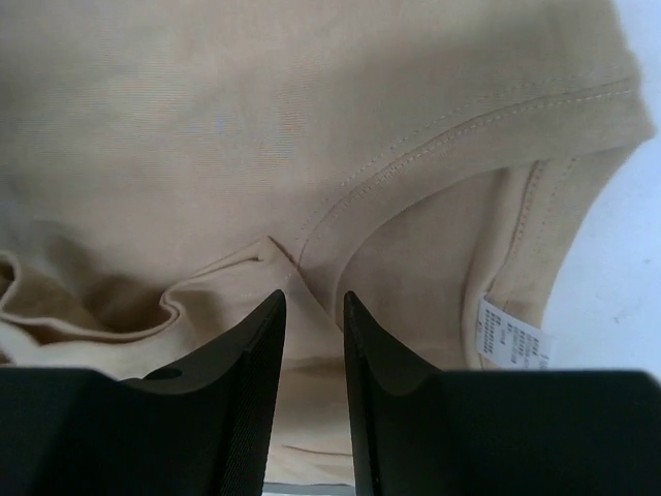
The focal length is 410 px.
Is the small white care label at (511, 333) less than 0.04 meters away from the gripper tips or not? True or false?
False
